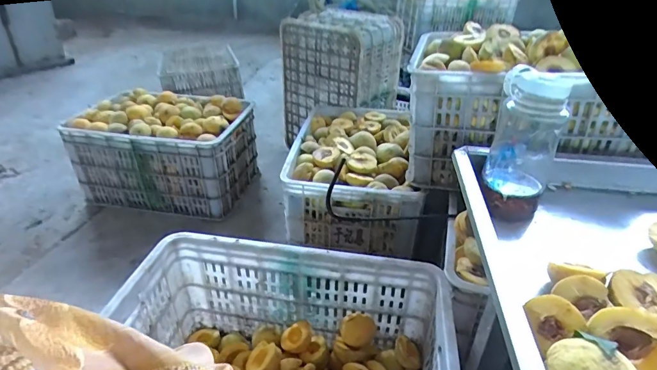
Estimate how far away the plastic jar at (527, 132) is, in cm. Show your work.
Edges: (536, 70), (504, 200)
Physical size: about 19.1 cm
Apparent size = sqrt((536 - 504)^2 + (200 - 70)^2) = 134 px
Focal length: about 400 px
Distance from the camera = focal length * physical size / apparent size = 400 * 19.1 / 134 = 57.0 cm
